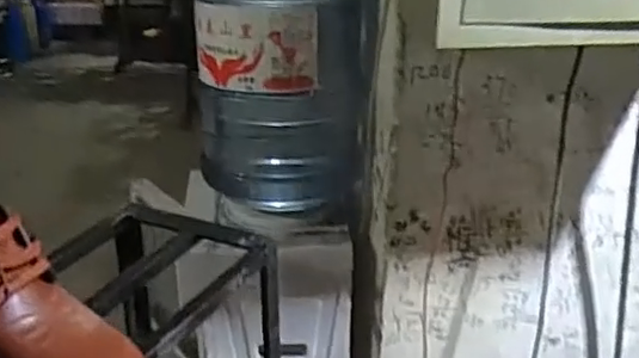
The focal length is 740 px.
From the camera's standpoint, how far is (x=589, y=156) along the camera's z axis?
43.15 inches

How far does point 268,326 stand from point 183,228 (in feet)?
0.52

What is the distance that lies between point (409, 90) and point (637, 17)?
299 millimetres

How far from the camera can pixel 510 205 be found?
1.12m

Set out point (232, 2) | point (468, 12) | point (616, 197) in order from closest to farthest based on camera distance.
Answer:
point (468, 12)
point (232, 2)
point (616, 197)

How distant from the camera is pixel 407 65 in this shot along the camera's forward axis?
997 millimetres

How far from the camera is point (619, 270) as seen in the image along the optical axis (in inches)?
46.24

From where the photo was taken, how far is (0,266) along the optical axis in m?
0.60

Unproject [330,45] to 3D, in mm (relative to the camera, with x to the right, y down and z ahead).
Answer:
(15, -191, 1060)

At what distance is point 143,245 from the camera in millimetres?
980

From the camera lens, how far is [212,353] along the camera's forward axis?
1.17 metres

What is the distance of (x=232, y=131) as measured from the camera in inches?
42.09

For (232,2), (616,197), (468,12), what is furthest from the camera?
(616,197)

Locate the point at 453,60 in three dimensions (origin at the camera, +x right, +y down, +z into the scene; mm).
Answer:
(178, -158, 984)

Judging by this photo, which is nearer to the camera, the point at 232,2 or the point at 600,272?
the point at 232,2

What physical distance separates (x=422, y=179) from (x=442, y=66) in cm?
16.7

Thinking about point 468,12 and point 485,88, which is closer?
point 468,12

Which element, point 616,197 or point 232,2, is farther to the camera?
point 616,197

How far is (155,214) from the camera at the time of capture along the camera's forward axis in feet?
3.06

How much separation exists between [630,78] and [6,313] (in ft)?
2.86

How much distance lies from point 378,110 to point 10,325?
2.023 feet

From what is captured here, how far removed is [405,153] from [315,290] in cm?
25.9

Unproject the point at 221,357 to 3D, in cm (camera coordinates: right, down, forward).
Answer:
(-15.3, 27.9, 117.2)
